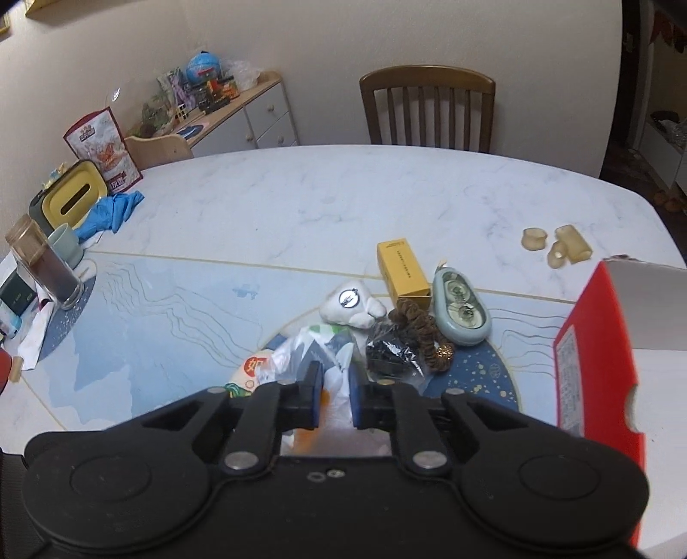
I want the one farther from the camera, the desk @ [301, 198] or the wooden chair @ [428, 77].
the wooden chair
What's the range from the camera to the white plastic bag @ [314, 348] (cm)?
15.1cm
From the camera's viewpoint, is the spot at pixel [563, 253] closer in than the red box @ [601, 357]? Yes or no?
no
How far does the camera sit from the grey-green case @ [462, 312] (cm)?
26.5cm
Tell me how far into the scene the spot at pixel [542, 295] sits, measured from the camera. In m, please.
0.282m
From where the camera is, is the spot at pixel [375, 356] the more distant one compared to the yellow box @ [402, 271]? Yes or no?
no
